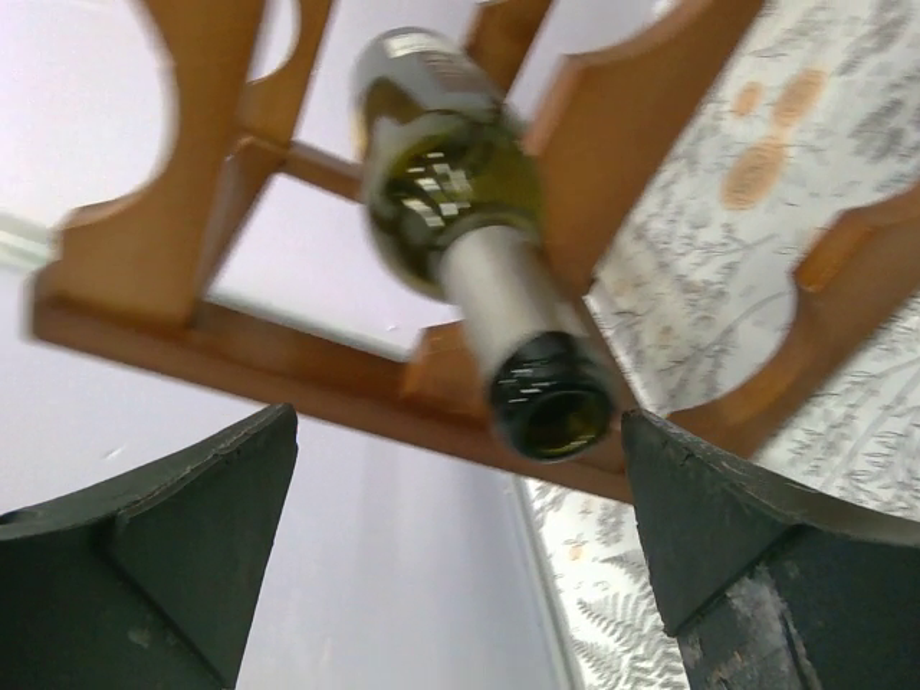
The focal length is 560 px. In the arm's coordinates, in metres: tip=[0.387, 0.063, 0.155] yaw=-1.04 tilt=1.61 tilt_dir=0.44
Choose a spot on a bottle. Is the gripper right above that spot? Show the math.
Bottle: pixel (449, 180)
Where the gripper would land: (846, 538)
Gap right in the picture ≈ 0.034 m (measured parallel to the ground, though from here the point appears left of the landing spot)
Gap up in the picture ≈ 0.059 m
Picture right, in the arm's axes = (cos(yaw), sin(yaw)) = (cos(-1.04), sin(-1.04)) = (0.506, -0.862)
Picture up, in the arm's axes = (-sin(yaw), cos(yaw)) = (0.862, 0.506)
Move = gap right × picture right + gap up × picture up = 0.034 × (0.506, -0.862) + 0.059 × (0.862, 0.506) = (0.068, 0.001) m
Target = tip + move = (0.387, 0.063) + (0.068, 0.001) = (0.455, 0.064) m
Length of the move = √(0.068² + 0.001²) = 0.068 m
Lined up (within 0.02 m)? 0.068 ≥ 0.02, so no
